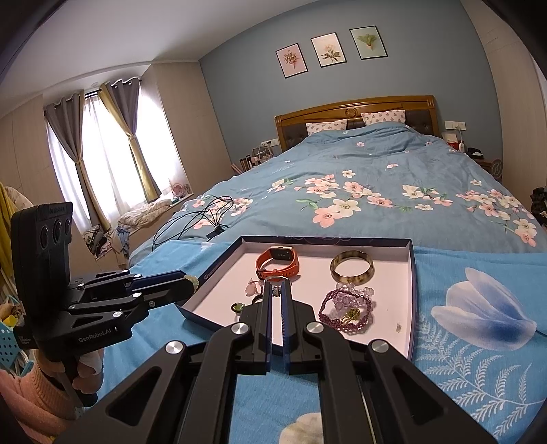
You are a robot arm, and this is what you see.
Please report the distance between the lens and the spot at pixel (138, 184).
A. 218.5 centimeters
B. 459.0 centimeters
A.
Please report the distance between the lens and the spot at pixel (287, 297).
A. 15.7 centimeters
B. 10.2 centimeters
B.
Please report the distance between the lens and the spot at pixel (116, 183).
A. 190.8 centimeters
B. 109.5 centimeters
A.
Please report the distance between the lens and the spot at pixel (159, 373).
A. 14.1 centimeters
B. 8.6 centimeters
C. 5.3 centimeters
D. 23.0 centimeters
C.
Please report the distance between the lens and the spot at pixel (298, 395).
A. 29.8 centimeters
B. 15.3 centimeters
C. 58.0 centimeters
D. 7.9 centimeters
B.
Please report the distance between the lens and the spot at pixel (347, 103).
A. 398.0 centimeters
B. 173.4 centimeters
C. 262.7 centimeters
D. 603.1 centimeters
B.
